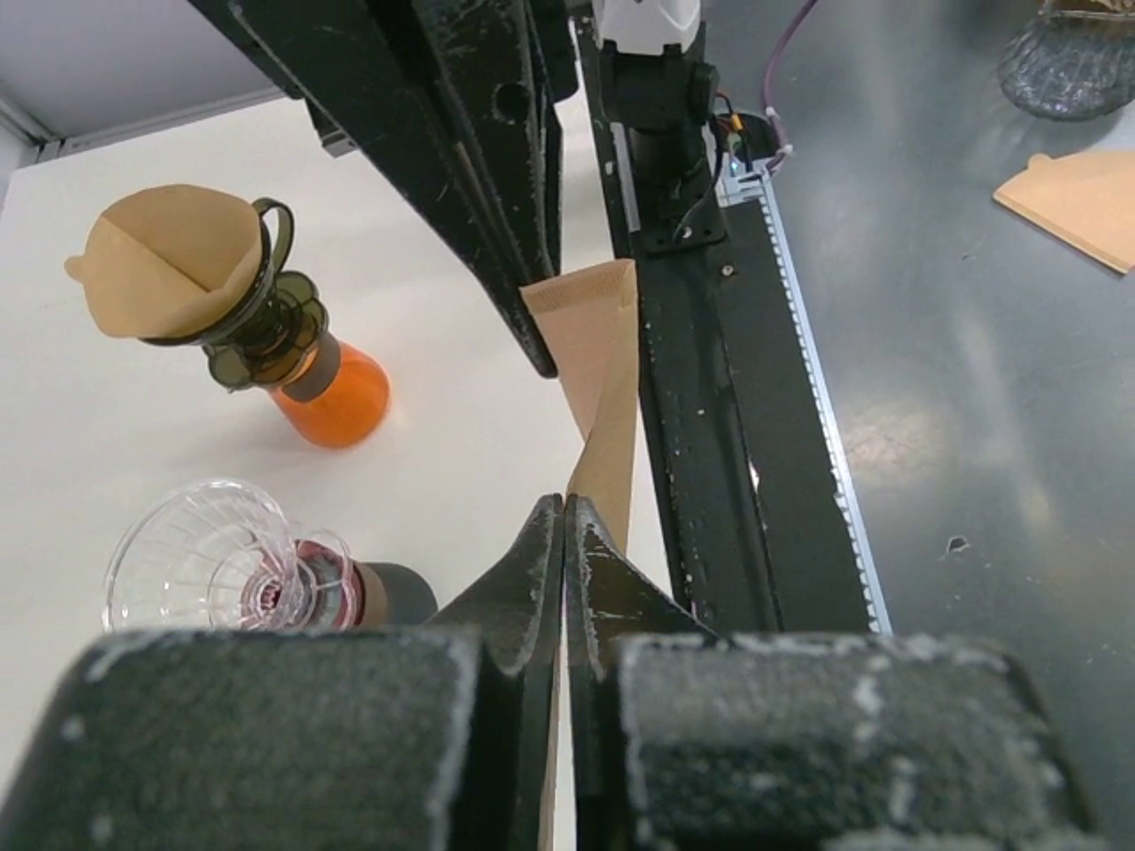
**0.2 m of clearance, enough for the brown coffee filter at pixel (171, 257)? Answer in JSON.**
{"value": true}

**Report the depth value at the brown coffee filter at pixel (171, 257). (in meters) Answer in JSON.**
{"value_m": 0.444}

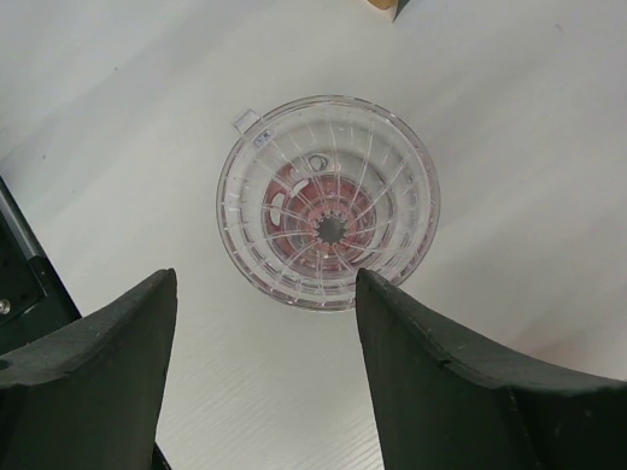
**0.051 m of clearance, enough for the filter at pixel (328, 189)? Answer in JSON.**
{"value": false}

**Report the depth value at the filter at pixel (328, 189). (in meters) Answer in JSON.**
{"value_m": 0.280}

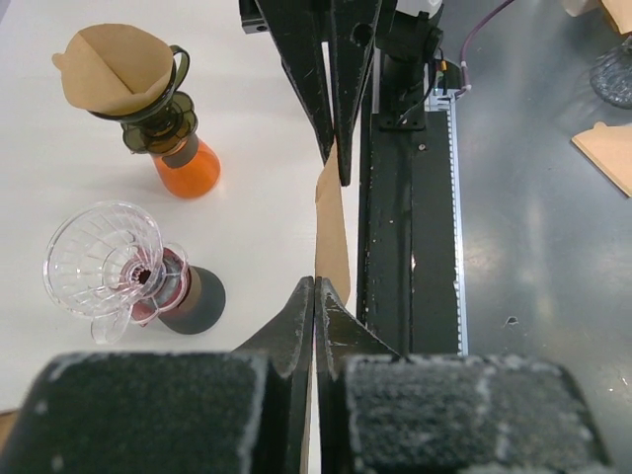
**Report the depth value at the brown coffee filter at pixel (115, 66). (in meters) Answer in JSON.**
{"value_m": 0.418}

